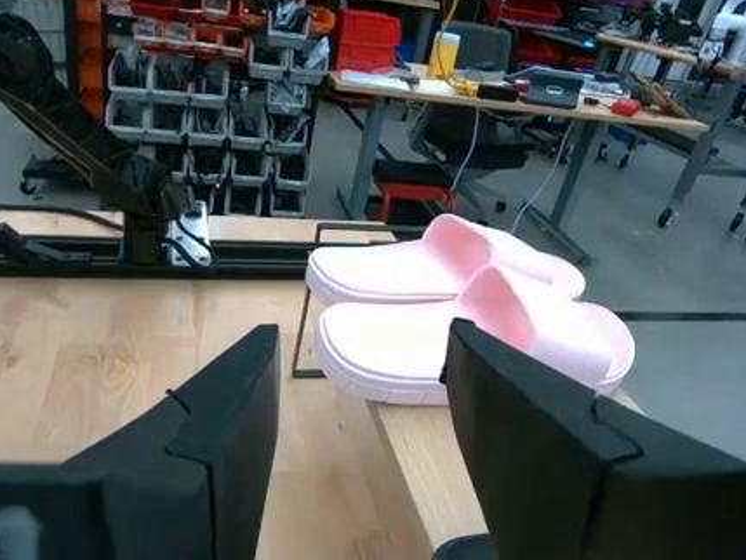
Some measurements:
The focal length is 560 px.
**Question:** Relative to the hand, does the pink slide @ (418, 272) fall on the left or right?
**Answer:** Right.

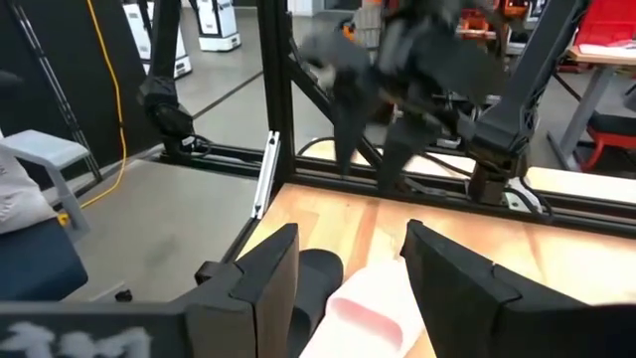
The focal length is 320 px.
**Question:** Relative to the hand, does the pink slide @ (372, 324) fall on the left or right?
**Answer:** Right.

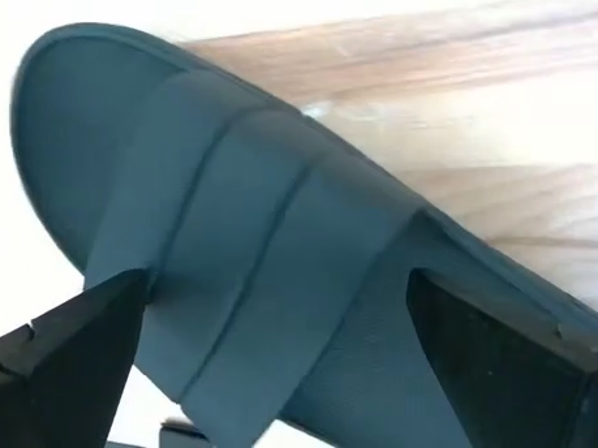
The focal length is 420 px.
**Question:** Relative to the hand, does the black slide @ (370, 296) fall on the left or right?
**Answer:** Right.

